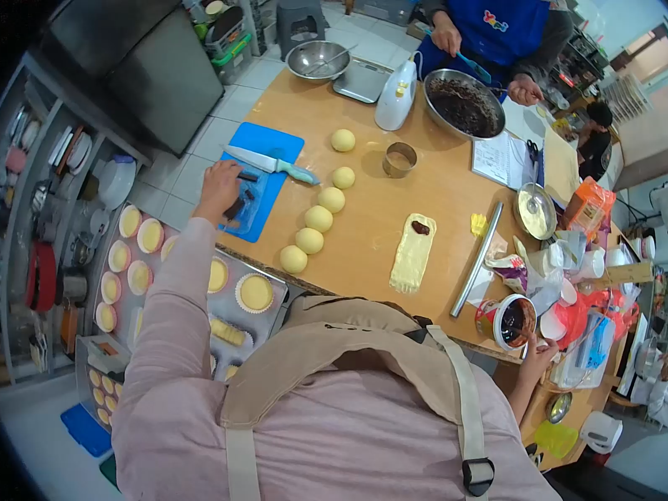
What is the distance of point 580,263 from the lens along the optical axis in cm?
46.7

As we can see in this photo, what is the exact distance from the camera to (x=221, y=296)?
1.982 ft

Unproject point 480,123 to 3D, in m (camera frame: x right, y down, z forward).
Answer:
(0.436, -0.397, 0.622)

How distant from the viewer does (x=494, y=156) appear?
2.097 feet

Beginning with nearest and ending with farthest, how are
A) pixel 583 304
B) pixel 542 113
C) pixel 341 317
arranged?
pixel 341 317 → pixel 583 304 → pixel 542 113

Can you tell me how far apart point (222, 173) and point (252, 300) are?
294 mm

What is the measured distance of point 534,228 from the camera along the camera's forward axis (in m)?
0.579

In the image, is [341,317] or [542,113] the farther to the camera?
[542,113]

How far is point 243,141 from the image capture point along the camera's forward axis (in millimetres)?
622

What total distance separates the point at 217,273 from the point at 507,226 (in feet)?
2.585

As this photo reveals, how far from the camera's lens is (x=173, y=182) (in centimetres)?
132.4

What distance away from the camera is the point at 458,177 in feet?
2.081

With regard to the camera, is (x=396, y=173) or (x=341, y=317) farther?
(x=396, y=173)

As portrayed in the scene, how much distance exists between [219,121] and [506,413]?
1.823 meters

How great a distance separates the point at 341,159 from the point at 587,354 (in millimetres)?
1003

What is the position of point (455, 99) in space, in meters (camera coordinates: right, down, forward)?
(0.372, -0.489, 0.651)

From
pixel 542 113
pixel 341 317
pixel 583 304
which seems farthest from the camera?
pixel 542 113

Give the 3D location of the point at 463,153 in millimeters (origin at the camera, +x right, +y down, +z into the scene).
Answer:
(373, -292, 649)

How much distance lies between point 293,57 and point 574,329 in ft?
3.844

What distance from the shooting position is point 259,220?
0.590 m

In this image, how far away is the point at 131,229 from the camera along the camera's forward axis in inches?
22.57

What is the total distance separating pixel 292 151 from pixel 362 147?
0.598 feet
